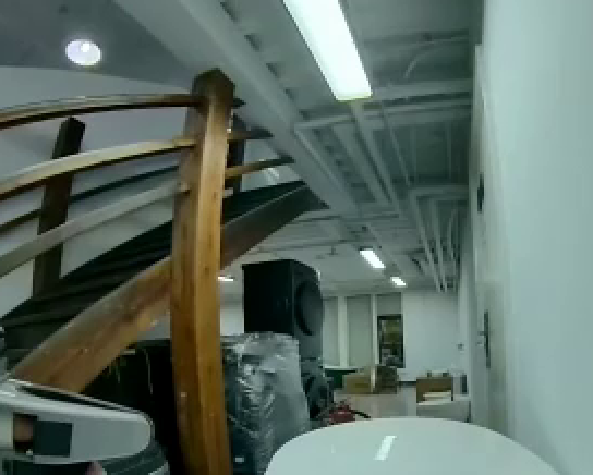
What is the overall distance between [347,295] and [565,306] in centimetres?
372.4

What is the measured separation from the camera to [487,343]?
147.3 centimetres

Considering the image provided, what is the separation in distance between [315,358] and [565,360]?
2.420m

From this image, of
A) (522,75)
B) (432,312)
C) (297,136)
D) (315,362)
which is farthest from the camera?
(432,312)

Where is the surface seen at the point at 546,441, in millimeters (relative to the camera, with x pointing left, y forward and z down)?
(-467, 423, 376)

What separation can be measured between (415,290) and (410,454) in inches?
144.29

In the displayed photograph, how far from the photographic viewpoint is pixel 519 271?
2.395 ft

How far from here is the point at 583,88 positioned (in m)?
0.336

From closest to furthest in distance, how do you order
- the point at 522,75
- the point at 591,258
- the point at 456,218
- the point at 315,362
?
the point at 591,258
the point at 522,75
the point at 315,362
the point at 456,218

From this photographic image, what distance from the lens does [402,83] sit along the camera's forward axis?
5.456 ft

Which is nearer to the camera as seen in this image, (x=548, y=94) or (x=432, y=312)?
(x=548, y=94)

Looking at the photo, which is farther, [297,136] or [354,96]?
[297,136]

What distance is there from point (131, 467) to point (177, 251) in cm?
82.3

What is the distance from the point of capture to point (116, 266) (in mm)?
1805

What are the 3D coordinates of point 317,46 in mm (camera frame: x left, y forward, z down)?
(-45, 1387, -784)

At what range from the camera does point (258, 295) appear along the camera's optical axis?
2665 mm

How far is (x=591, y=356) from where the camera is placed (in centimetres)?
29.4

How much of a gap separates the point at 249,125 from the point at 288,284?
1.139 meters

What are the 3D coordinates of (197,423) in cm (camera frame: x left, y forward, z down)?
(42.6, 119.0, 68.3)

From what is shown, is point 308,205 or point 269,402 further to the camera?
point 308,205

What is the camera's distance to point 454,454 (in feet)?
1.663

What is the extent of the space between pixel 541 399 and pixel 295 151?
2.117m

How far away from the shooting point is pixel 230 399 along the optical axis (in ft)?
5.239
